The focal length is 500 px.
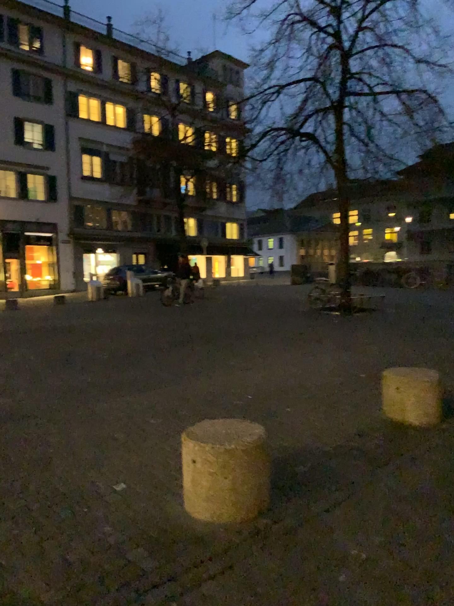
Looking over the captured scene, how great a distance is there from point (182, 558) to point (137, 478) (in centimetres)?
95

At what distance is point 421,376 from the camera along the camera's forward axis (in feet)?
14.3

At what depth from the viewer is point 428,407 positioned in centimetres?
428

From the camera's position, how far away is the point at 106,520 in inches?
103

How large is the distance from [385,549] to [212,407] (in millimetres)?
2428

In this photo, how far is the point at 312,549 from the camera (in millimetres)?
2354

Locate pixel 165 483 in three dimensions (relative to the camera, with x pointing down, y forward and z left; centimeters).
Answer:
(114, 308, 37)

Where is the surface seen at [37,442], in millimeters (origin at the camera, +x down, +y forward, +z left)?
(1107, 3801, 1425)

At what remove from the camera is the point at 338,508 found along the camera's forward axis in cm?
275

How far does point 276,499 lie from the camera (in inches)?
113

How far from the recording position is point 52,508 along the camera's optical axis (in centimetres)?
277

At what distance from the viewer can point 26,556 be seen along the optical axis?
2.31m

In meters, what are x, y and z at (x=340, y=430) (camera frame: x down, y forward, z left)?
(1.08, 4.02, -0.92)

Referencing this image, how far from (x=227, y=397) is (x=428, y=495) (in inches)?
90.0

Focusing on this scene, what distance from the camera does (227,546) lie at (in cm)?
238
